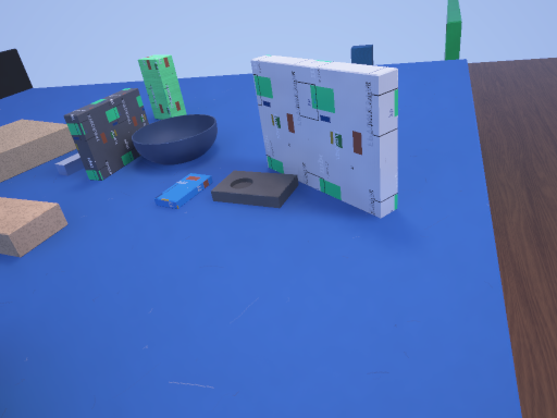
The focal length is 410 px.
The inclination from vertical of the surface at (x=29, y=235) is 0 degrees.
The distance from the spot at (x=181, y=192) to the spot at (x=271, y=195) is 8.9 cm.
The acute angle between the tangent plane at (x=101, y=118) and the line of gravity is 0 degrees.
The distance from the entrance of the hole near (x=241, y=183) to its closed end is 0.4 cm.
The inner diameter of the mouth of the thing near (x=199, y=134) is 9.3 cm.
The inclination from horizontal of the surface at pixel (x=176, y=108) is 90 degrees.
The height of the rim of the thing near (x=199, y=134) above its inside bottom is 2.4 cm.
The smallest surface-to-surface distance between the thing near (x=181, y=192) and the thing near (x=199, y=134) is 3.7 cm.
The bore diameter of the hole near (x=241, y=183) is 2.1 cm.
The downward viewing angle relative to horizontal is 30 degrees.
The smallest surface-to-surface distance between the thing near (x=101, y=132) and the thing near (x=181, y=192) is 10.4 cm.
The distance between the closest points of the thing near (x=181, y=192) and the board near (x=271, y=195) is 2.1 cm.
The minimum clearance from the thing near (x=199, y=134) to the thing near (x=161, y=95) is 9.6 cm.
